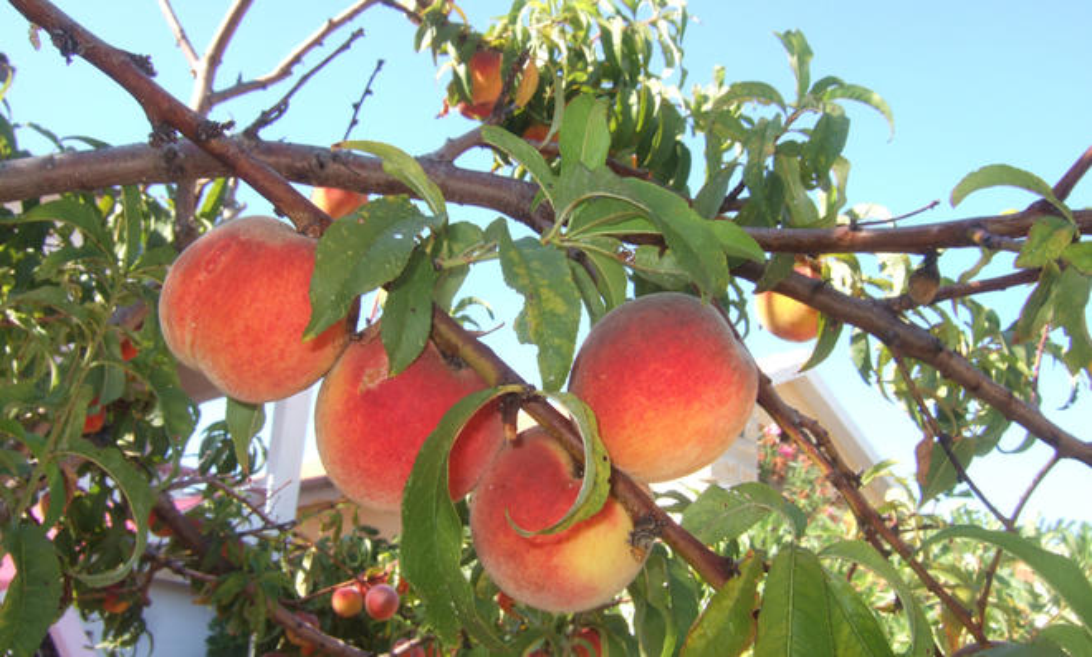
gripper aperture needed for the fruit on branch seen at (249, 310)?
Answer:
70 mm
Give the 3D distance separating the cluster of peaches seen at (387, 416) and the fruit on branch seen at (249, 310).
Answer:
67 mm
Tell me the actual length of the cluster of peaches seen at (387, 416).
Answer:
225 mm
